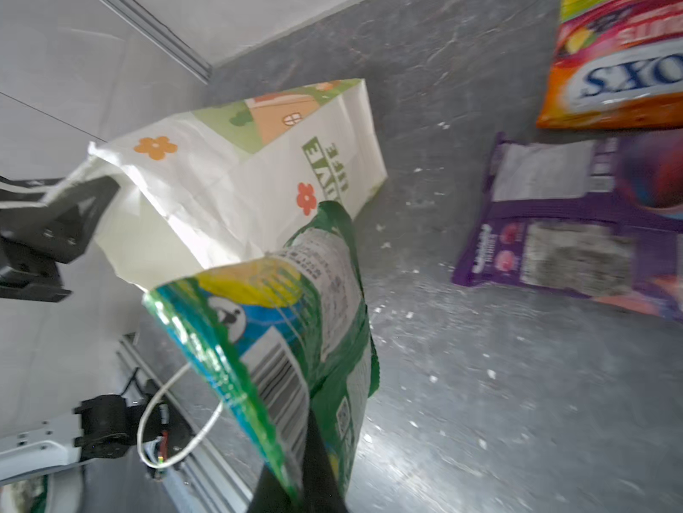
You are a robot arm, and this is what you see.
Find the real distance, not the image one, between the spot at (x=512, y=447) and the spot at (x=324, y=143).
29.4 centimeters
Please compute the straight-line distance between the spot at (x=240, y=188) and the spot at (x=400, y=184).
22.4 centimeters
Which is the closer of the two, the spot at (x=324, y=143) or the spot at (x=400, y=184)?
the spot at (x=324, y=143)
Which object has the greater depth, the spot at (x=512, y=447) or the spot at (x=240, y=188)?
the spot at (x=512, y=447)
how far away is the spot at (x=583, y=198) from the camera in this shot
25.1 centimeters
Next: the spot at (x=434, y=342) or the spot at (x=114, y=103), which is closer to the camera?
the spot at (x=434, y=342)
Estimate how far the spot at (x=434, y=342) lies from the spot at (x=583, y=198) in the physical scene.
16.6 centimeters
